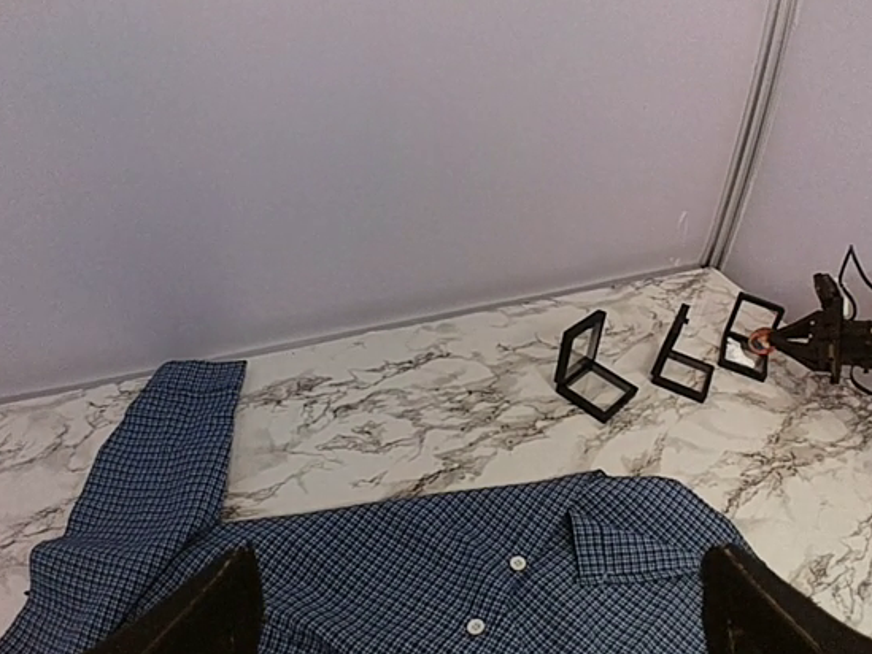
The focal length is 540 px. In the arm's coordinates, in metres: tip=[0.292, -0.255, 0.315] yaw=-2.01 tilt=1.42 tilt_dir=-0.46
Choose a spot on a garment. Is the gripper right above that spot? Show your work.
Garment: pixel (566, 573)
Going straight down, the gripper lands: below the image
Error right in the image ≈ 0.103 m
Error up in the image ≈ 0.161 m
Image right, in the arm's axes = (cos(yaw), sin(yaw)) = (cos(-2.01), sin(-2.01)) = (-0.425, -0.905)
Image up, in the arm's axes = (-sin(yaw), cos(yaw)) = (0.905, -0.425)
Move = error right * image right + error up * image up = 0.103 * (-0.425, -0.905) + 0.161 * (0.905, -0.425) = (0.102, -0.162) m
Goal = tip + move = (0.292, -0.255) + (0.102, -0.162) = (0.394, -0.417) m
Length of the move = sqrt(0.102^2 + (-0.162)^2) = 0.191 m
Lined up (within 0.02 m)? 0.191 >= 0.02, so no
